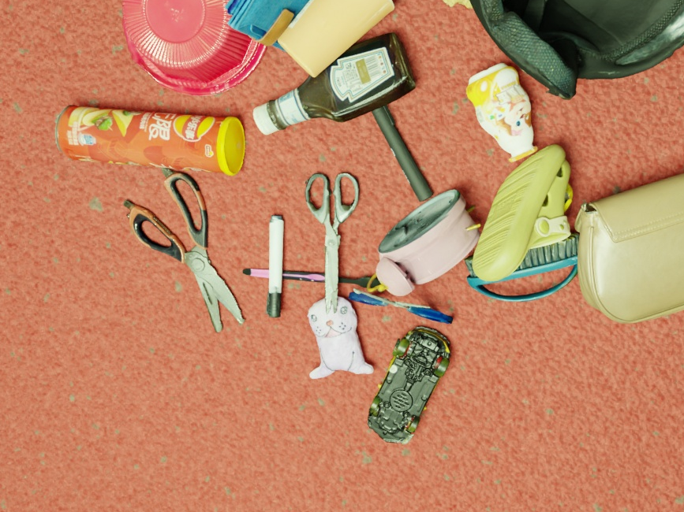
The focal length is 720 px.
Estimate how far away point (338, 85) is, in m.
0.839
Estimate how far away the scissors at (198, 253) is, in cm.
94.1
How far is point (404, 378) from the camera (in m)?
0.899
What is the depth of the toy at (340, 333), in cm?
92.1
